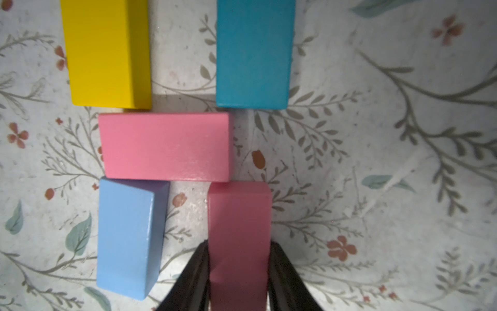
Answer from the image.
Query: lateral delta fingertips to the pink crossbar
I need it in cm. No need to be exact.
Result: 4 left
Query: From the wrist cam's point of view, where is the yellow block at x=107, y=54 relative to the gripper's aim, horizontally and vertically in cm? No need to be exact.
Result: 6 left / 9 up
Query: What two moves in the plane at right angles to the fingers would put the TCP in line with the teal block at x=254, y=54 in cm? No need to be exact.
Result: 0 right / 9 up
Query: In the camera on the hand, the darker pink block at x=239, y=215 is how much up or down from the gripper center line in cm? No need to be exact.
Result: 3 up
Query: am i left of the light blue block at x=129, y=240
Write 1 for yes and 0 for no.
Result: 0
